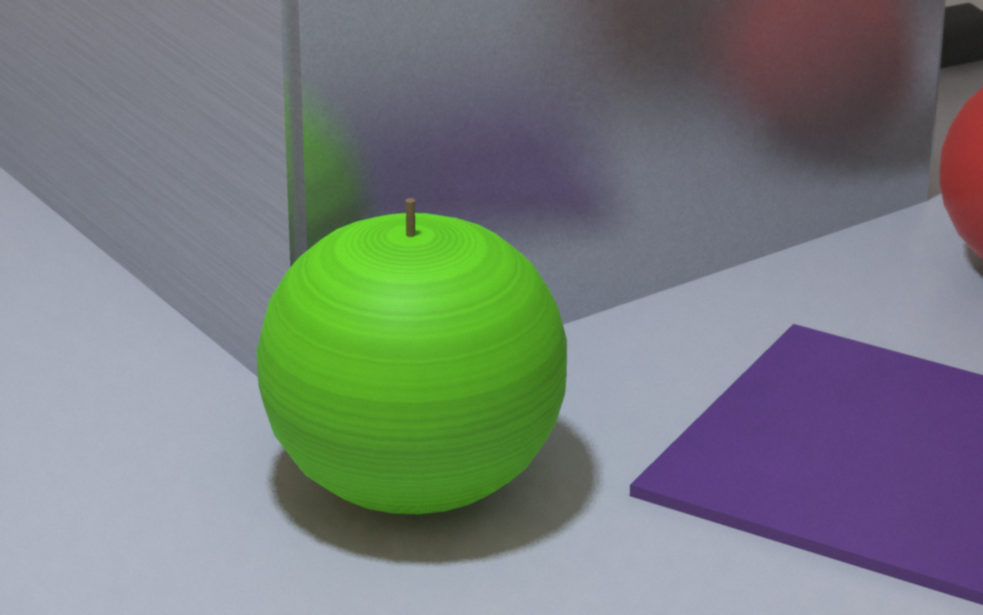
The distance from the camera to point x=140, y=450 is 31.9 inches.
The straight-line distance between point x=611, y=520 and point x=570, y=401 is 2.5 inches.
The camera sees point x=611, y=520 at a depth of 30.7 inches.
